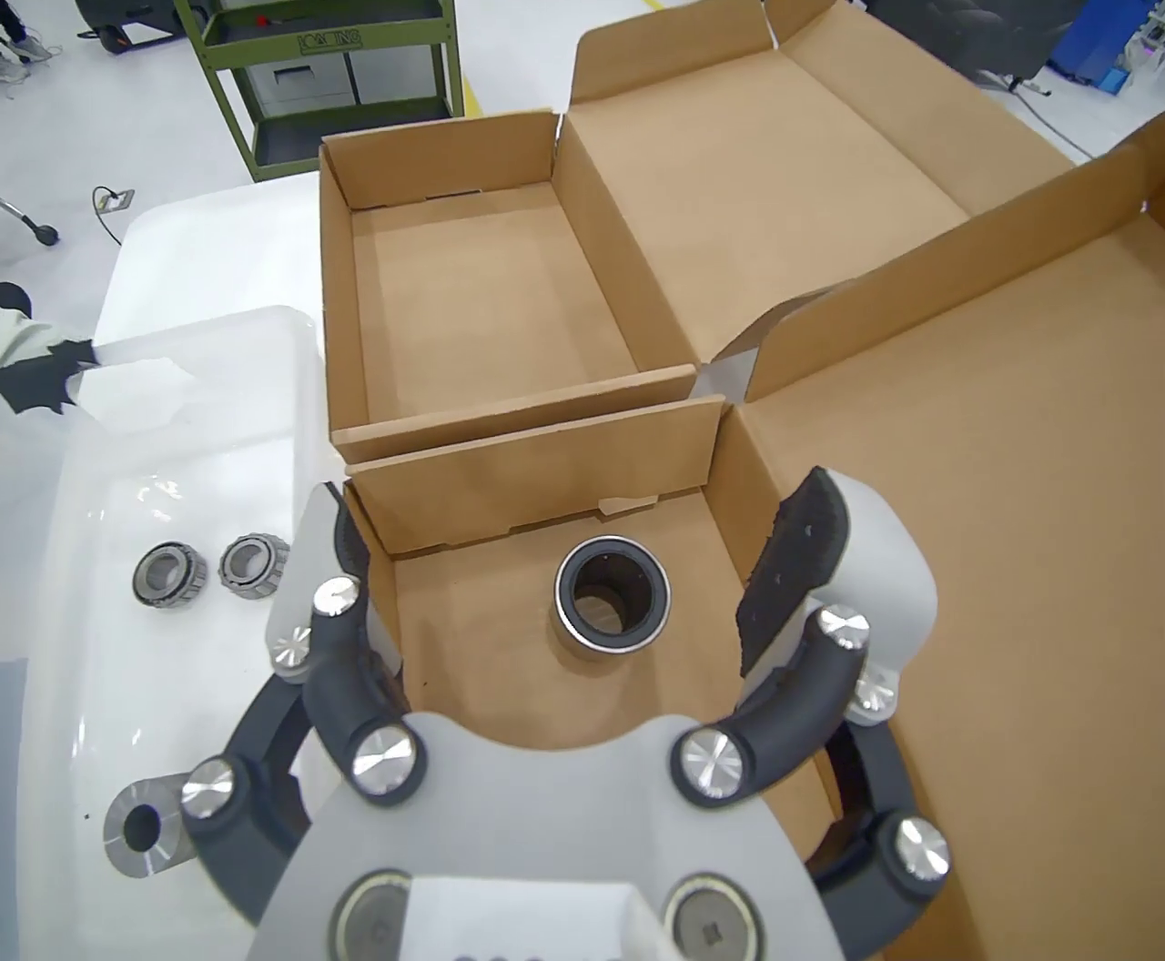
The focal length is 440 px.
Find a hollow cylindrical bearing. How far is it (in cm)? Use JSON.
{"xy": [252, 561], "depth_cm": 25.5}
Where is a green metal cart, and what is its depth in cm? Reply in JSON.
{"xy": [277, 45], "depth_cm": 99.7}
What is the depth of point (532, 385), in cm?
32.1
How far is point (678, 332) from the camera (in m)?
0.266
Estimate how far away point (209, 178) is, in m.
1.422
